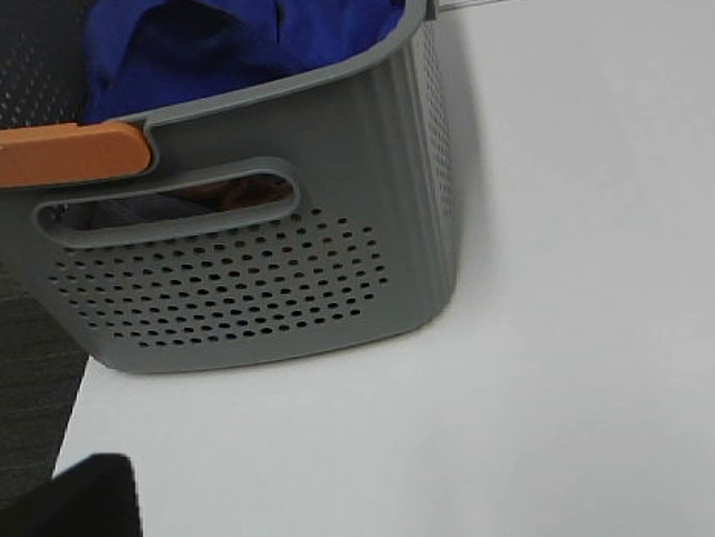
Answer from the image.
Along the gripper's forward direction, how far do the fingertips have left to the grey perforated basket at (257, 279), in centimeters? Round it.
27 centimetres.

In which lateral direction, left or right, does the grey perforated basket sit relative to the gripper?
Left.

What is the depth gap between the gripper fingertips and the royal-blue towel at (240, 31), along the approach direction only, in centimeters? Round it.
41 centimetres.

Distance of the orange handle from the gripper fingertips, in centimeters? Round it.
26 centimetres.

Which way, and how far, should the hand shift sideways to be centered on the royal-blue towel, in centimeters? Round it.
12 centimetres to the left.

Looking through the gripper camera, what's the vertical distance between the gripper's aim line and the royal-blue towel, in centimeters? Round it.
6 centimetres up.

